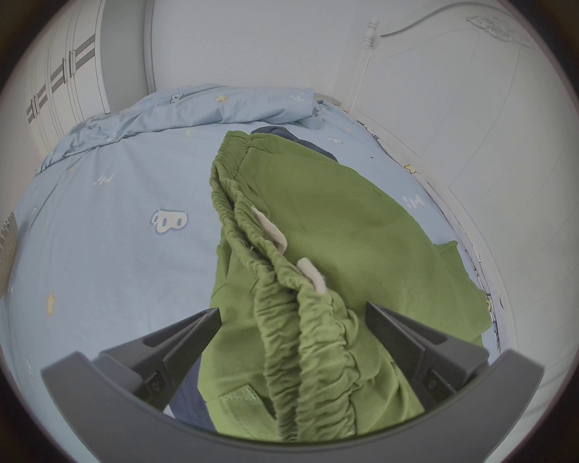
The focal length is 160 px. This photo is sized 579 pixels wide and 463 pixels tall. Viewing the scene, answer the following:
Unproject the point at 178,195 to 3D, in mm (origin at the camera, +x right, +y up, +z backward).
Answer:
(-150, 50, -184)

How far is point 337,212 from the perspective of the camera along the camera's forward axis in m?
0.143

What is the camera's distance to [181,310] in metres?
0.110

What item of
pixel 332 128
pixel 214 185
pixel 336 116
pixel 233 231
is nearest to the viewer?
pixel 233 231

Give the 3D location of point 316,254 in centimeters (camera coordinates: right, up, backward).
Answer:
(2.1, -1.7, -11.8)

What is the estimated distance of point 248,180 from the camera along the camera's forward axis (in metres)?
0.148

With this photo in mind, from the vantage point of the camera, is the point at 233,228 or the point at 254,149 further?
the point at 254,149

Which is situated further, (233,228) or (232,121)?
(232,121)

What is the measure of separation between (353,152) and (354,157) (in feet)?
0.089

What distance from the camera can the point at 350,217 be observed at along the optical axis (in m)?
0.142

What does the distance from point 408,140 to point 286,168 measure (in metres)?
0.508

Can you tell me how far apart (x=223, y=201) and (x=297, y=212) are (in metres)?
0.065

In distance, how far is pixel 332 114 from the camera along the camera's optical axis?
53.8 cm

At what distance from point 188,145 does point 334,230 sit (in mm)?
330

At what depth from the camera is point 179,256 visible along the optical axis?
13.8cm

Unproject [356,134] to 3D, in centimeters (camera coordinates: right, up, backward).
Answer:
(22.1, 31.6, -43.5)

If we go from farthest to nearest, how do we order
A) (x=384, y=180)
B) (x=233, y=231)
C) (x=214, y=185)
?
(x=384, y=180), (x=214, y=185), (x=233, y=231)

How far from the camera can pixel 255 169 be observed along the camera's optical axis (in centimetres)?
15.4

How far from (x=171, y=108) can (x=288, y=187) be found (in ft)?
1.580

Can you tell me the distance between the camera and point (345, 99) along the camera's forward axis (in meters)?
0.708

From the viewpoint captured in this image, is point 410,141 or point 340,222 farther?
point 410,141

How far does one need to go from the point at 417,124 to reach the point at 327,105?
0.472 meters

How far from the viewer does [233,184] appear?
122mm
